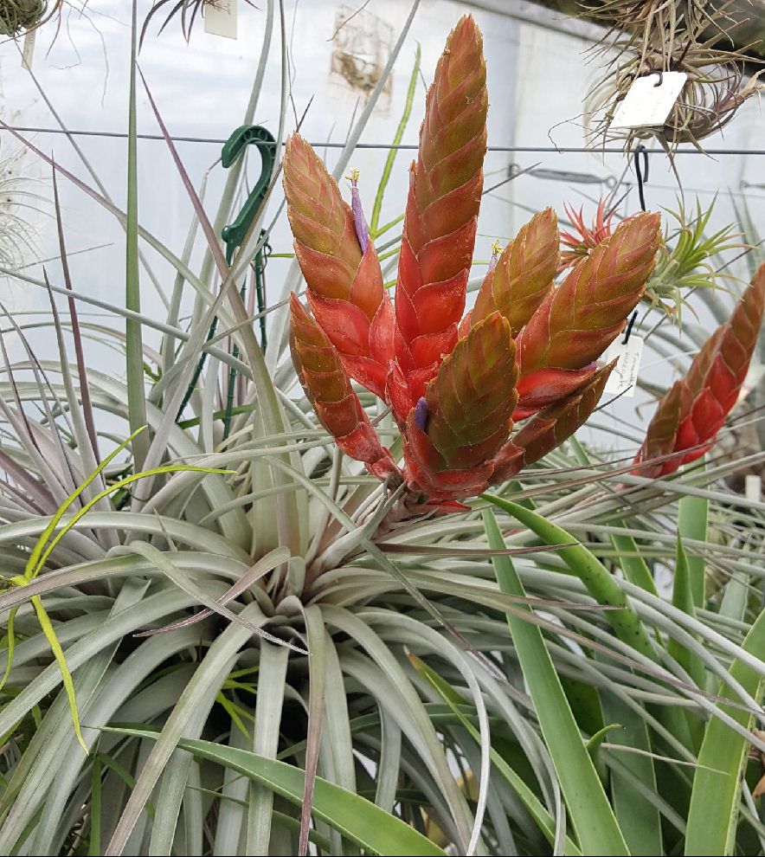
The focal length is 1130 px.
estimated depth of the green plant hanger hook near [237, 239] (inches): 28.0
the surface at [311, 343] z-depth (inches): 20.1
nearest to cam (the purple flower petal near [358, 213]|the green strap leaf near [587, 576]): purple flower petal
the surface at [459, 61]-to-plastic label tag near [649, 100] depth gap (inches): 11.9
viewer distance to the surface at [21, 92] (inches): 36.9
camera range to the surface at [433, 266] (inches): 19.9
d(the purple flower petal near [358, 213], the green plant hanger hook near [237, 239]) (inches): 7.6
